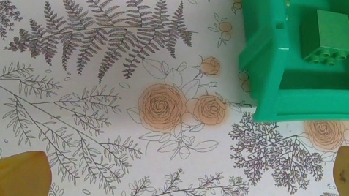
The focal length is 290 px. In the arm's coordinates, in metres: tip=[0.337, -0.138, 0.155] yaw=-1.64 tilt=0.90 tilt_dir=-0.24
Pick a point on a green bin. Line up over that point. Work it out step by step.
Green bin: pixel (271, 29)
Going straight down, the gripper lands at: (155, 178)
Error right in the picture ≈ 0.070 m
Error up in the picture ≈ 0.091 m
Picture right, in the arm's axes = (cos(yaw), sin(yaw)) = (cos(-1.64), sin(-1.64)) = (-0.069, -0.998)
Picture up, in the arm's axes = (-sin(yaw), cos(yaw)) = (0.998, -0.069)
Move = error right × picture right + error up × picture up = 0.070 × (-0.069, -0.998) + 0.091 × (0.998, -0.069) = (0.086, -0.076) m
Goal = tip + move = (0.337, -0.138) + (0.086, -0.076) = (0.423, -0.214) m
Length of the move = √(0.086² + (-0.076)²) = 0.115 m
Lined up to begin with (within 0.02 m)? 0.115 ≥ 0.02, so no
